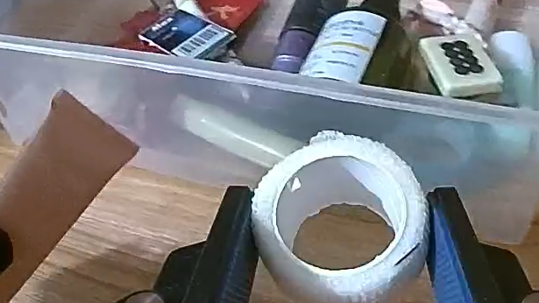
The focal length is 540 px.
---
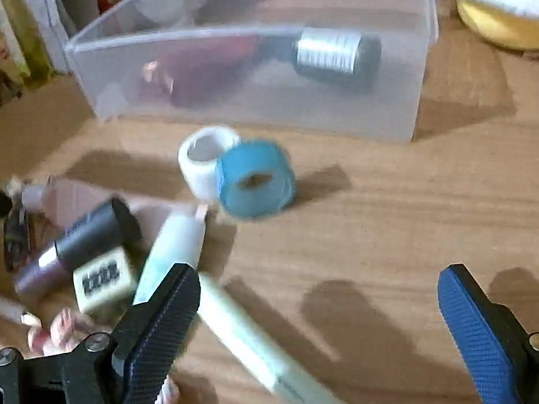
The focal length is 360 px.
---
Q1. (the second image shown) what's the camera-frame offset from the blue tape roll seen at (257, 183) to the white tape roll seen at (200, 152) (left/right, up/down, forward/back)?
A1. Left by 3.8 centimeters, up by 1.7 centimeters, forward by 2.3 centimeters.

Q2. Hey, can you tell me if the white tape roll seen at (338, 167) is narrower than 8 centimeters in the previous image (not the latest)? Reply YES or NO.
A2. YES.

